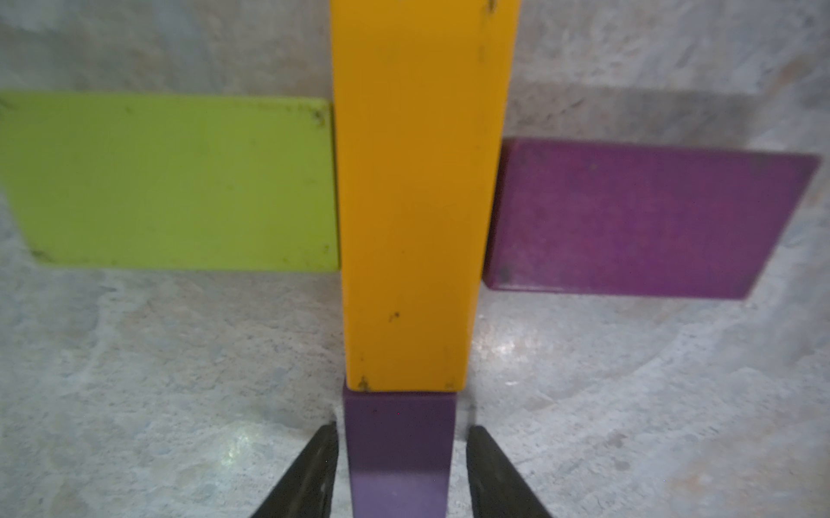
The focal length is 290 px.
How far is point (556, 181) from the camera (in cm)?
5.4
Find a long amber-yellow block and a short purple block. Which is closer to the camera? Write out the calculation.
Long amber-yellow block: at (417, 201), depth ≈ 5.4 cm
Short purple block: at (399, 449), depth ≈ 7.6 cm
Comparison: 5.4 < 7.6
Closer to the camera: long amber-yellow block
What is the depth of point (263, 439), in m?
0.094
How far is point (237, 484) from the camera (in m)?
0.102
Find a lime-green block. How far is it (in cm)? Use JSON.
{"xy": [174, 183], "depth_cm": 5.2}
